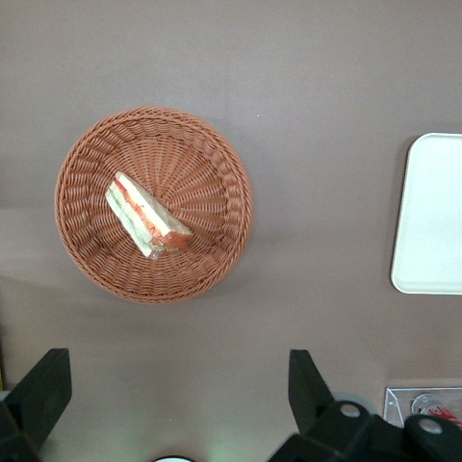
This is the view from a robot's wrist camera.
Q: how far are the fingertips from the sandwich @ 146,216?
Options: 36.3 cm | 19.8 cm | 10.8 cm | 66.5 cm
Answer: 36.3 cm
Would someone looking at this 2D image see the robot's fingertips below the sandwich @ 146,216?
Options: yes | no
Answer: yes
